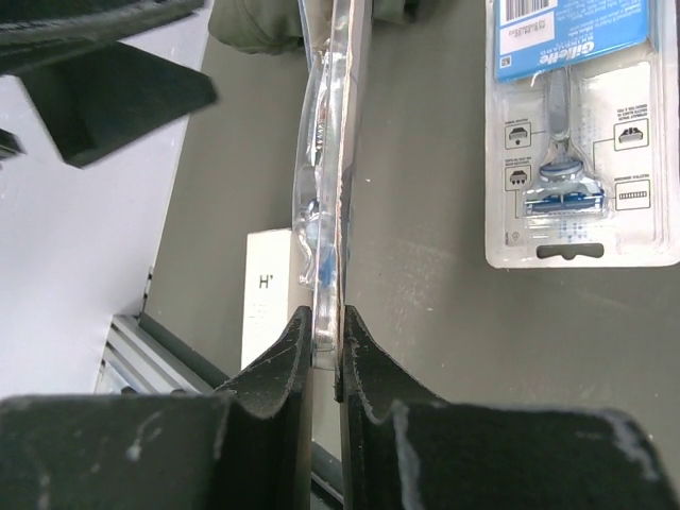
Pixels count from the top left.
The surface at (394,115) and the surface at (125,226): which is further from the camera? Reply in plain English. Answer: Comparing the surface at (125,226) and the surface at (394,115), the more distant object is the surface at (125,226).
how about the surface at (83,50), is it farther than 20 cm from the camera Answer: no
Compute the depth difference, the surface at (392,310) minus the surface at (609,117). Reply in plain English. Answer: Along the optical axis, the surface at (392,310) lies beyond the surface at (609,117) by 8.2 cm.
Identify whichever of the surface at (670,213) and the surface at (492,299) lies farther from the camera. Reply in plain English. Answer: Comparing how far the surface at (670,213) and the surface at (492,299) are from the camera, the farther is the surface at (492,299).
